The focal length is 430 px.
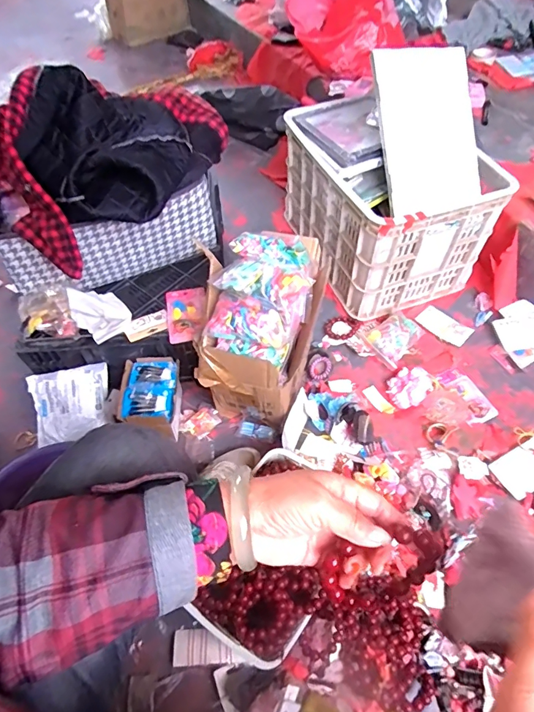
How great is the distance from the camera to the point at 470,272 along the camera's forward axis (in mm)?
1094

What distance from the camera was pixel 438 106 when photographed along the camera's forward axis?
947mm

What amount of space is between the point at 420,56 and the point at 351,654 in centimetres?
116.3

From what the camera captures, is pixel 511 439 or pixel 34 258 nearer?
pixel 34 258

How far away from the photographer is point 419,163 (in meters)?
0.92

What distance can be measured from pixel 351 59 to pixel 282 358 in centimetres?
111.5

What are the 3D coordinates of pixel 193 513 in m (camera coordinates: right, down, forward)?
(-0.052, 0.112, 0.303)

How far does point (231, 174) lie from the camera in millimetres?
1366

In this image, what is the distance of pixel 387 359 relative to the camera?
3.293 feet

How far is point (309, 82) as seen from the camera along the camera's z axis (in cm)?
155.7

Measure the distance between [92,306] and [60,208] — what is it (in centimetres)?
18.5

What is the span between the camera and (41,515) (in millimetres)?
303

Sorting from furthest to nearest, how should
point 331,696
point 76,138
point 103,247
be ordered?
point 103,247 > point 76,138 > point 331,696

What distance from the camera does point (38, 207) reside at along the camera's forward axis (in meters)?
0.69

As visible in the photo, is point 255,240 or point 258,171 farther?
point 258,171

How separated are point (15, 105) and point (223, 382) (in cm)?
52.8

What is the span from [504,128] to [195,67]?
1407mm

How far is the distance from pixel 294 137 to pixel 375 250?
406 millimetres

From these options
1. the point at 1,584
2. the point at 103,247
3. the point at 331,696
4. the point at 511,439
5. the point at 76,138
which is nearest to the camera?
the point at 1,584

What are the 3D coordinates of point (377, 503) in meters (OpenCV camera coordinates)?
(0.088, 0.117, 0.337)

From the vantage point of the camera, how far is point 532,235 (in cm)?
100.3

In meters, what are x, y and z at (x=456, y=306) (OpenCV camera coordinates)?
(0.496, -0.129, 1.114)
